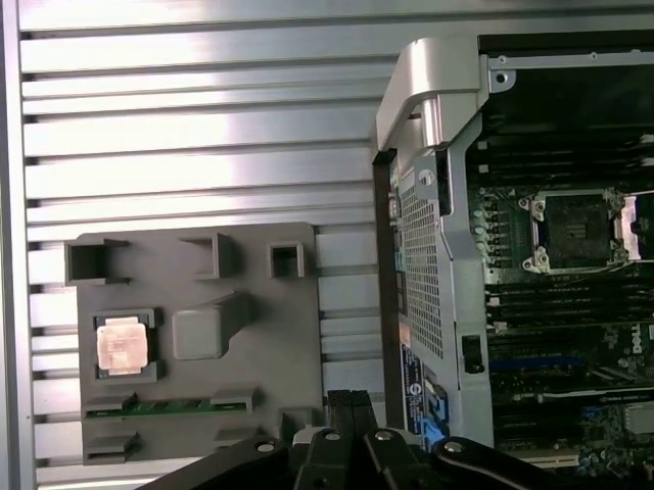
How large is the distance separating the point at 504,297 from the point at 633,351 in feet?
0.425

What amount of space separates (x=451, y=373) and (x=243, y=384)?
21.2cm

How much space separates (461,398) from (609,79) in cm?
20.7

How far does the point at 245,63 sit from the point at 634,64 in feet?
0.996

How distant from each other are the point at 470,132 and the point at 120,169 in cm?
31.3

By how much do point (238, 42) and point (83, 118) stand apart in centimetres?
16.4

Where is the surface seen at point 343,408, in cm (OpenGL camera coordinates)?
(0.7, -5.6, -14.2)

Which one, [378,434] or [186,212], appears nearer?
[378,434]

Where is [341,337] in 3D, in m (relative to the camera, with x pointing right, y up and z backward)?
(0.016, -0.082, -0.376)

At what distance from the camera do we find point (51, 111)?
379 mm

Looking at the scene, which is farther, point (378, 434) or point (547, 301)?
point (547, 301)

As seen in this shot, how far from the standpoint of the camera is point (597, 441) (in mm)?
359

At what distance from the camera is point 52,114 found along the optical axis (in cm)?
37.9

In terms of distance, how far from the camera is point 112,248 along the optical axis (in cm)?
36.9

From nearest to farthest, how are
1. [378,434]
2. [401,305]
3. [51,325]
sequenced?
1. [378,434]
2. [401,305]
3. [51,325]

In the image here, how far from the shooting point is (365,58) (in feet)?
1.263

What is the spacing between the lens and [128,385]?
36.4cm

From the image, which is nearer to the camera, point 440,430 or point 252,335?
point 440,430

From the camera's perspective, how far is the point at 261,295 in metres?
0.370

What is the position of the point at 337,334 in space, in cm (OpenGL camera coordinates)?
(1.2, -7.9, -37.6)

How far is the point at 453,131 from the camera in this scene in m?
0.215

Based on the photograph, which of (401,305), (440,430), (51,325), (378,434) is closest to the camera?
(378,434)

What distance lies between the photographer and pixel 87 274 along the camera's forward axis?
34.9 cm
